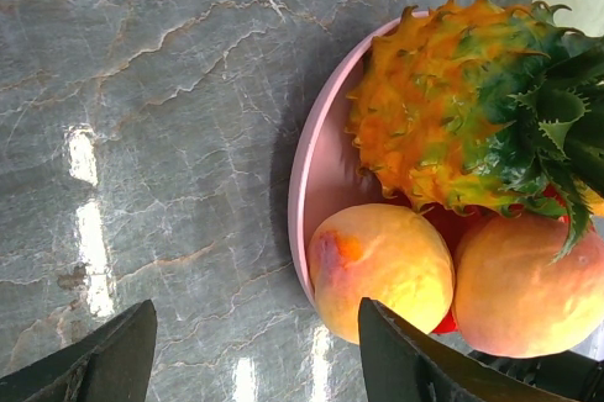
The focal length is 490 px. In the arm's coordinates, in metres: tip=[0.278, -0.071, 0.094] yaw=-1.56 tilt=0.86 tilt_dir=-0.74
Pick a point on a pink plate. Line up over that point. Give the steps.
Pink plate: pixel (326, 185)
Going straight down, the gripper lands at: (134, 249)
Offset right in the image: about 0.116 m
Offset up in the image: about 0.018 m
Image right, in the arm's axes = (cos(yaw), sin(yaw)) = (cos(-1.56), sin(-1.56)) = (0.011, -1.000)
Image up, in the arm's axes = (-sin(yaw), cos(yaw)) = (1.000, 0.011)
Move = offset right * image right + offset up * image up = 0.116 * (0.011, -1.000) + 0.018 * (1.000, 0.011) = (0.019, -0.116) m
New position = tip + move = (0.278, -0.071) + (0.019, -0.116) = (0.297, -0.187) m
Length of the move = sqrt(0.019^2 + (-0.116)^2) = 0.118 m
Already lined up (within 0.02 m)? 0.118 >= 0.02, so no
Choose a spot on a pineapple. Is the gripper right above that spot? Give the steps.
Pineapple: pixel (489, 105)
Going straight down, the gripper lands at: (134, 249)
Offset right in the image: about 0.108 m
Offset up in the image: about 0.061 m
Image right, in the arm's axes = (cos(yaw), sin(yaw)) = (cos(-1.56), sin(-1.56)) = (0.011, -1.000)
Image up, in the arm's axes = (-sin(yaw), cos(yaw)) = (1.000, 0.011)
Move = offset right * image right + offset up * image up = 0.108 * (0.011, -1.000) + 0.061 * (1.000, 0.011) = (0.062, -0.107) m
New position = tip + move = (0.278, -0.071) + (0.062, -0.107) = (0.340, -0.178) m
Length of the move = sqrt(0.062^2 + (-0.107)^2) = 0.124 m
Lined up (within 0.02 m)? 0.124 >= 0.02, so no
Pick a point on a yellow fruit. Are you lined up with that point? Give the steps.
Yellow fruit: pixel (376, 250)
Going straight down, the gripper lands at: (134, 249)
Offset right in the image: about 0.089 m
Offset up in the image: about -0.003 m
Image right, in the arm's axes = (cos(yaw), sin(yaw)) = (cos(-1.56), sin(-1.56)) = (0.011, -1.000)
Image up, in the arm's axes = (-sin(yaw), cos(yaw)) = (1.000, 0.011)
Move = offset right * image right + offset up * image up = 0.089 * (0.011, -1.000) + (-0.003) * (1.000, 0.011) = (-0.002, -0.089) m
New position = tip + move = (0.278, -0.071) + (-0.002, -0.089) = (0.276, -0.160) m
Length of the move = sqrt((-0.002)^2 + (-0.089)^2) = 0.089 m
Lined up (within 0.02 m)? 0.089 >= 0.02, so no
